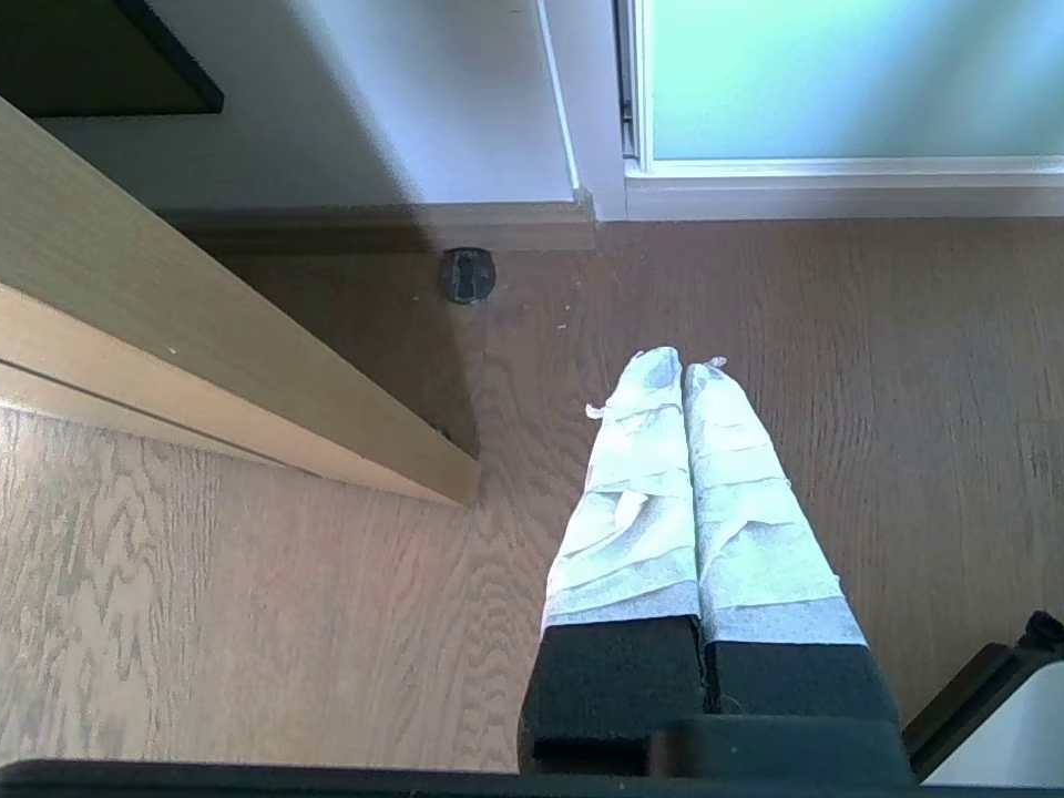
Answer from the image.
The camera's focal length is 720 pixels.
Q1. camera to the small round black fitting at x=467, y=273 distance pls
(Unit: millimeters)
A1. Looks like 763 millimeters.

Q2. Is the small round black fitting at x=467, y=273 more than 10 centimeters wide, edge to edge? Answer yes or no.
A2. no

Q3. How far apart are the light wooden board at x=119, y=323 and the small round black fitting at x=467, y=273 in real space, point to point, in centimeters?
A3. It's about 54.4 centimeters.

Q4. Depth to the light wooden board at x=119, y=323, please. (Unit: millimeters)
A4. Roughly 232 millimeters.

